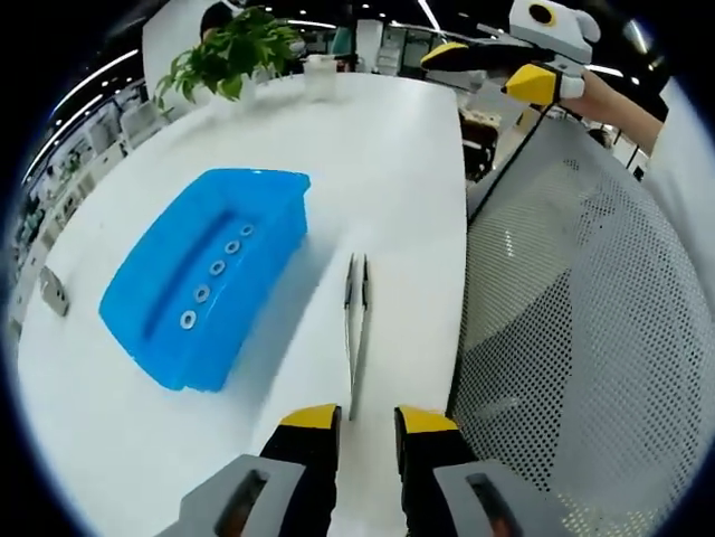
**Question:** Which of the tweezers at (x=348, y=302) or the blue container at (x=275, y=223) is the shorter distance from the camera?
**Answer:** The blue container.

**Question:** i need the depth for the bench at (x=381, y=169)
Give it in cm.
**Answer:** 26.7 centimetres.

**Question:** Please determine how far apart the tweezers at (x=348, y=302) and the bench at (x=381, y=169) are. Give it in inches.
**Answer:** 7.6 inches.

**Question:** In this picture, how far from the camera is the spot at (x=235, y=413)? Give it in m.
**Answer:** 0.116 metres.

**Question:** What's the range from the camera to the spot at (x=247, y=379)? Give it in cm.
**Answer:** 12.9 centimetres.

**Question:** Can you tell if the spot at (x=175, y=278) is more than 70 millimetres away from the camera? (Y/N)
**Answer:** Y.

